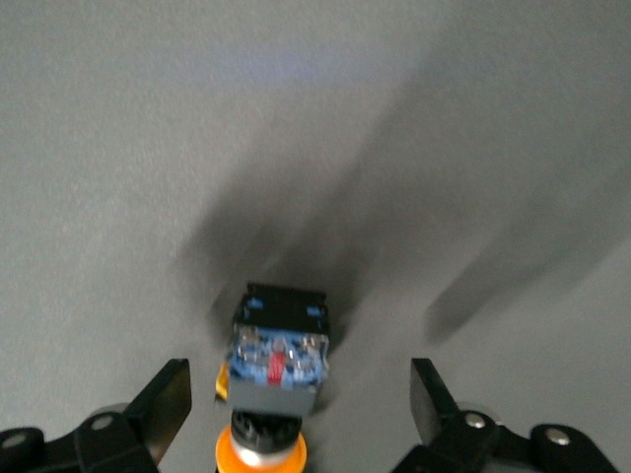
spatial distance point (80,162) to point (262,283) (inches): 3
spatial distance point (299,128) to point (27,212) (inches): 4
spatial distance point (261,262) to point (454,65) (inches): 4
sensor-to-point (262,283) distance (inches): 6
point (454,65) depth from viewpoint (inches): 5
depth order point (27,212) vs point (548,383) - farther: point (548,383)
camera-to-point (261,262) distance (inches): 6
